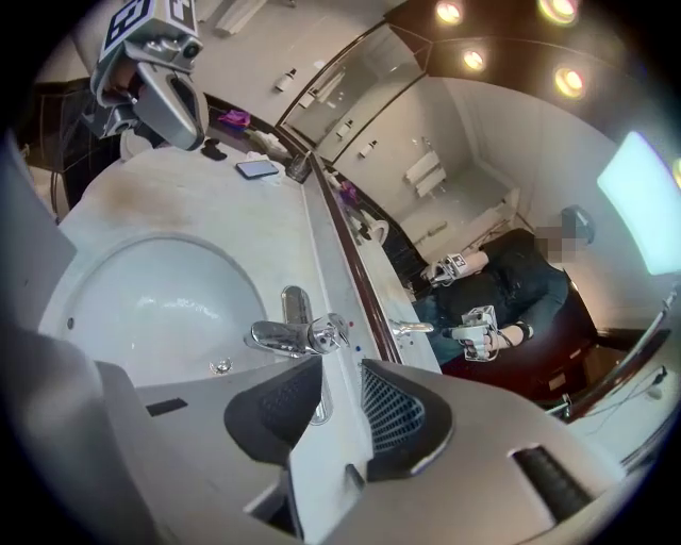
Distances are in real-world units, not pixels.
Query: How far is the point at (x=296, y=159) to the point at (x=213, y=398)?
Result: Approximately 983 mm
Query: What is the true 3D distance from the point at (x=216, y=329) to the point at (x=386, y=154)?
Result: Approximately 1556 mm
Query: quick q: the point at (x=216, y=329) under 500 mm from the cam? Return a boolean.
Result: True
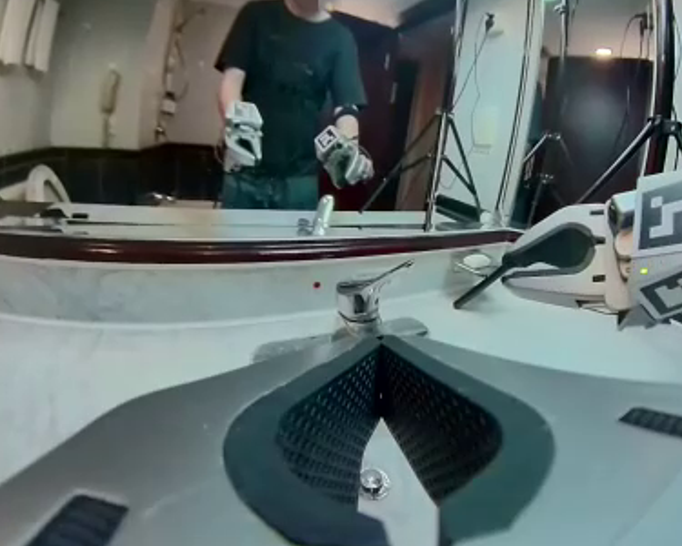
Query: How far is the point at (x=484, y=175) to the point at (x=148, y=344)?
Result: Approximately 1054 mm
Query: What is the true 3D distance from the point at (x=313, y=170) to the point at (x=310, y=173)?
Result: Approximately 21 mm
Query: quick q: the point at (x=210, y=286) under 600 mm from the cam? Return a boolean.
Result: True
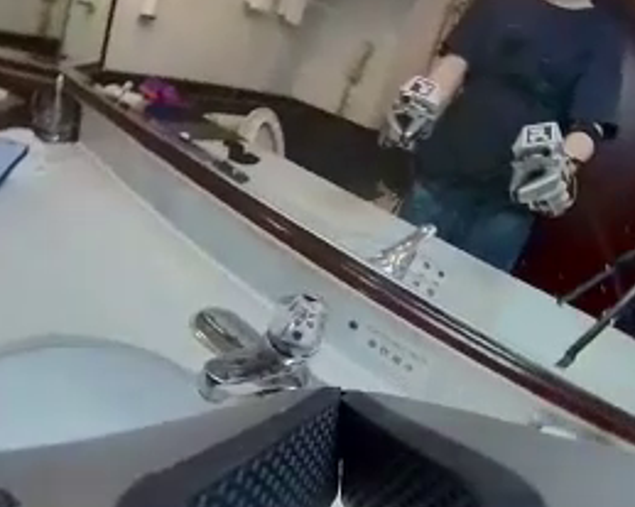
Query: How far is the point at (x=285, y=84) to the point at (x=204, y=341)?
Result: Approximately 1830 mm
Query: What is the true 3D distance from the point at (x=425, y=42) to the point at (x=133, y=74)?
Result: Approximately 1516 mm
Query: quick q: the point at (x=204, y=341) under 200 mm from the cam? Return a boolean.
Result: False
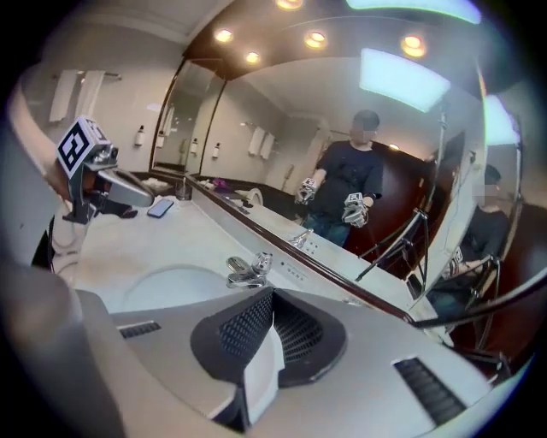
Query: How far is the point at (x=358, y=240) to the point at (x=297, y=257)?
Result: Approximately 1098 mm
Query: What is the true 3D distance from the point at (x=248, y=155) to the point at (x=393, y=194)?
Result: Approximately 1751 mm
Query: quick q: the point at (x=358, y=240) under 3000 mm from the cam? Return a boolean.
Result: True
